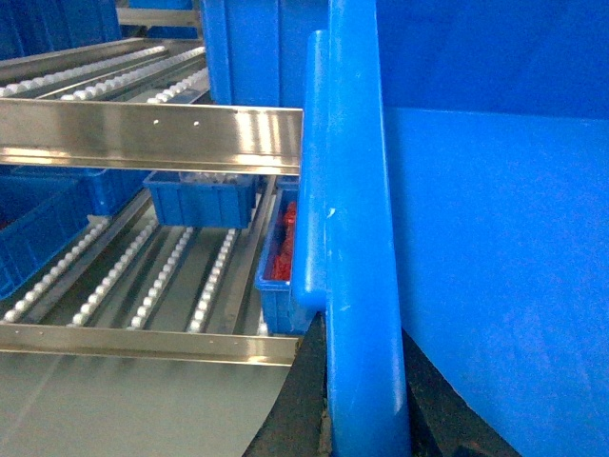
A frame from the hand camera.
**What's the distance between pixel (76, 268) and pixel (187, 212) in inches?**
14.4 in.

**Does the gap between the lens and pixel (379, 175) exceed 3 in? Answer yes or no.**
Yes.

**Give the depth of pixel (157, 204) relative to the camera. Give it in inches.**
50.4 in.

**How much further away from here is pixel (187, 212) than pixel (68, 270) in inches?**
7.9 in.

**What's the camera depth reading for pixel (424, 291) in inches?**
9.9 in.

**Depth of pixel (76, 268) from the viewer in inches?**
43.3 in.

